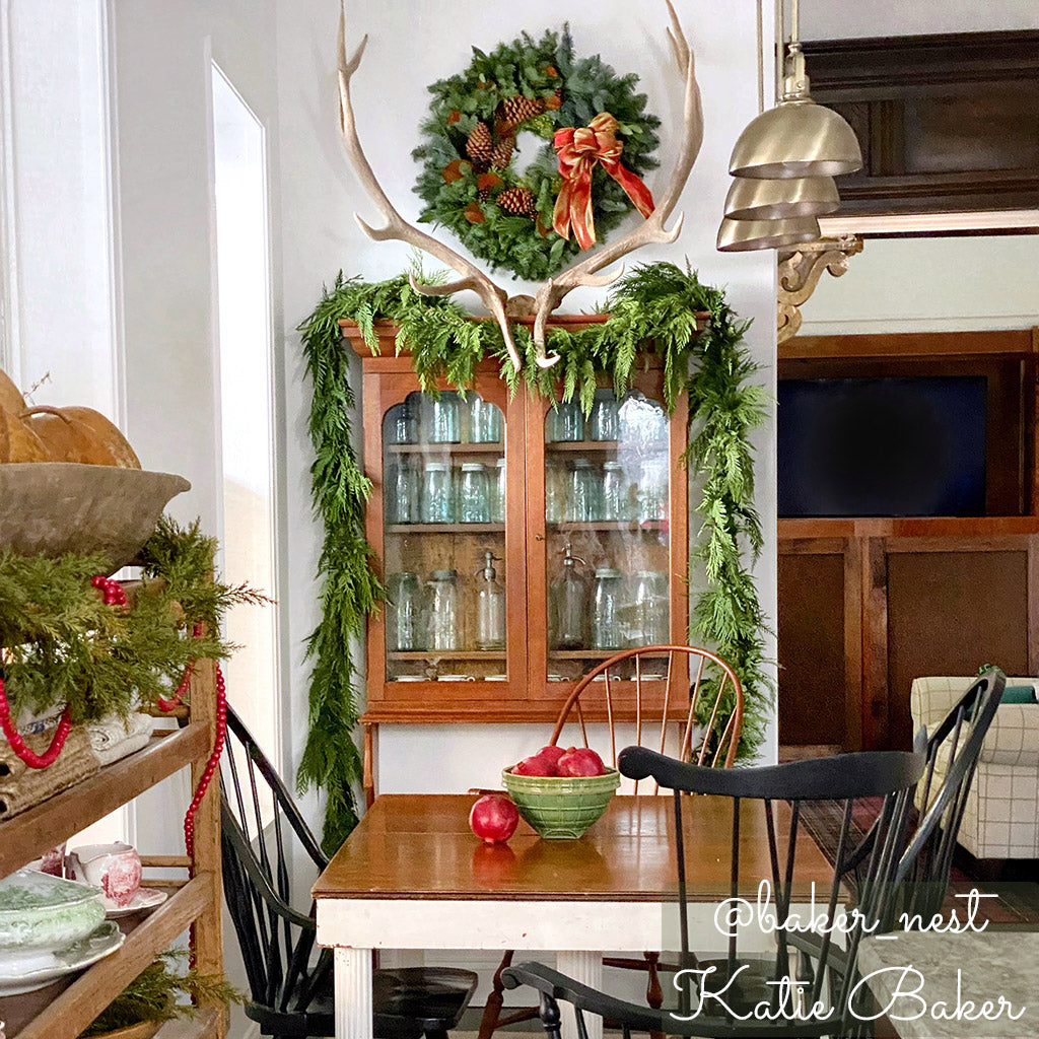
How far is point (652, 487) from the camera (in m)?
3.54
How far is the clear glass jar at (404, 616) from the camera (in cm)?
358.8
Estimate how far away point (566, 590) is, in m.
3.56
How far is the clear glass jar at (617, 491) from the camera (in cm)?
356.6
